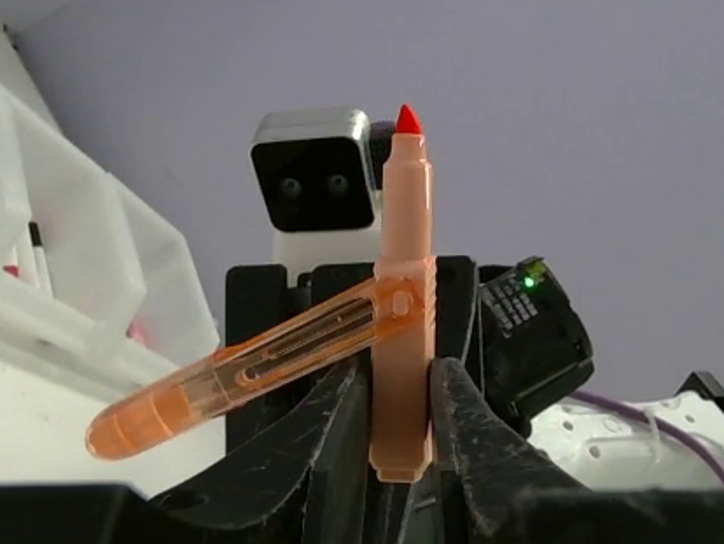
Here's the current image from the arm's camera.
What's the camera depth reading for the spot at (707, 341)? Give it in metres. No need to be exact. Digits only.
0.74

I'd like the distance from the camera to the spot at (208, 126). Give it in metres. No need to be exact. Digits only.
0.86

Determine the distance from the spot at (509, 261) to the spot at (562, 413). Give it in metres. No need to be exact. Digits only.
0.40

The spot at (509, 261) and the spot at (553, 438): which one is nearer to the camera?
spot at (553, 438)

